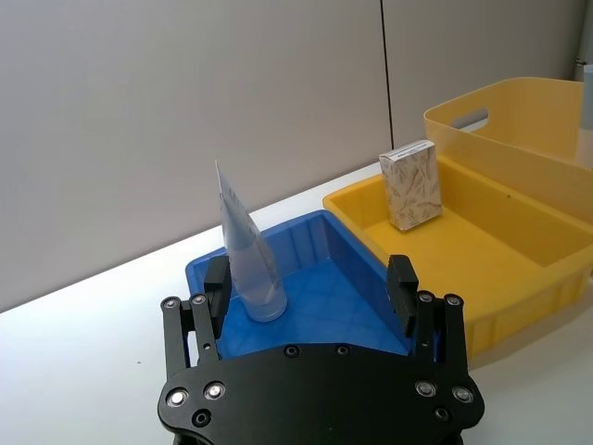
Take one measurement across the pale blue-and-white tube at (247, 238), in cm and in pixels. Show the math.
True size ≈ 3.6 cm
Opposite edges: (225, 247), (261, 234)
Size in pixels = √((261 − 225)² + (247 − 234)²) = 38 px
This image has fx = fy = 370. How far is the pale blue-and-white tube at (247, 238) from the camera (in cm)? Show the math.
Depth = focal length × true size ÷ size in pixels = 370 × 3.6 ÷ 38 = 35.1 cm
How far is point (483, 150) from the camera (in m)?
0.420
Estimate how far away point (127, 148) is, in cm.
50.9
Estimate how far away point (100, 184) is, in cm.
51.7
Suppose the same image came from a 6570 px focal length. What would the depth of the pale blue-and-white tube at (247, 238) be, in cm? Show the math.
Depth = focal length × true size ÷ size in pixels = 6570 × 3.6 ÷ 38 = 622.4 cm
